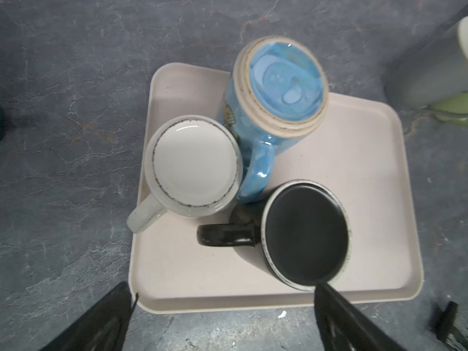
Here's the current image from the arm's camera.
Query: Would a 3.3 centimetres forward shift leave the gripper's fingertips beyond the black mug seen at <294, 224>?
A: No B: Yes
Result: A
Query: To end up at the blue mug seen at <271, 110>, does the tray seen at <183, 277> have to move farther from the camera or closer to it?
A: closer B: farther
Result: A
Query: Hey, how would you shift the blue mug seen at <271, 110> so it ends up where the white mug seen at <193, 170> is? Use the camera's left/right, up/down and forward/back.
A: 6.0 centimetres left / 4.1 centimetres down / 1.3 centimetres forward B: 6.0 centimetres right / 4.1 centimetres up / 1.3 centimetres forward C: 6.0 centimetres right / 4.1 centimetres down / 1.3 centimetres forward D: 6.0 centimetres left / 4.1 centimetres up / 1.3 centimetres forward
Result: A
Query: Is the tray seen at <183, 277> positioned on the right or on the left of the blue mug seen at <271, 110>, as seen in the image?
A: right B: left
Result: B
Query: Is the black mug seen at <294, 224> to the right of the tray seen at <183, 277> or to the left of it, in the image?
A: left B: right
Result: B
